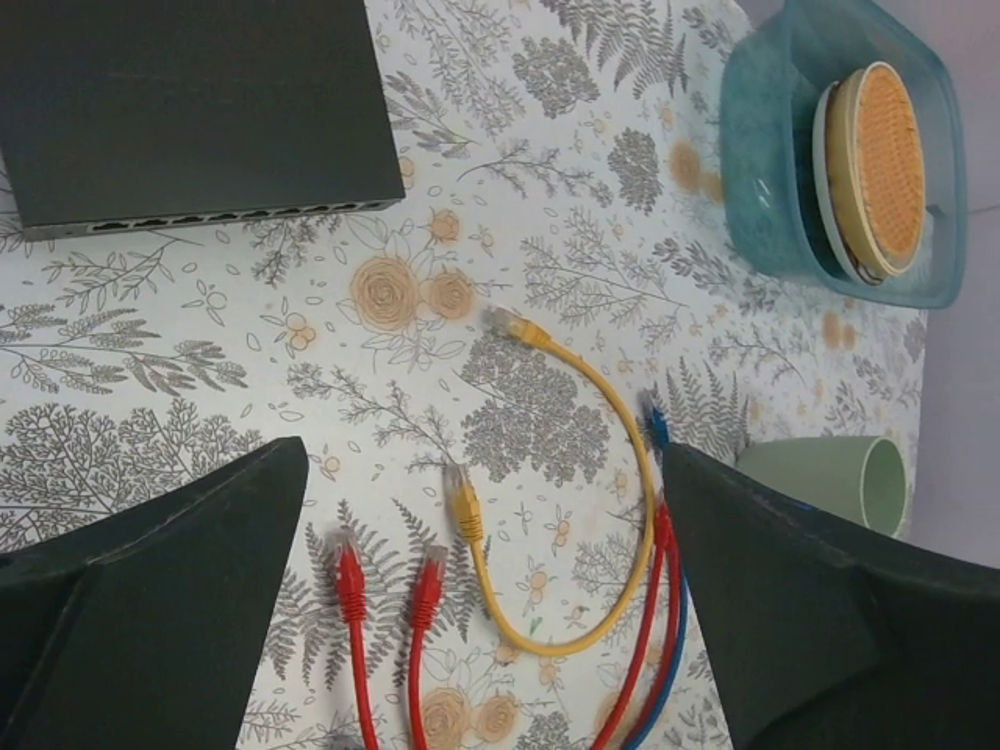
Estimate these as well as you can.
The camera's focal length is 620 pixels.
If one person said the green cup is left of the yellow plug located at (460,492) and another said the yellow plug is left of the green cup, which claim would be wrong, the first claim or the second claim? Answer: the first claim
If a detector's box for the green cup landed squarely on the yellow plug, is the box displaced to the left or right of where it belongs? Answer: left
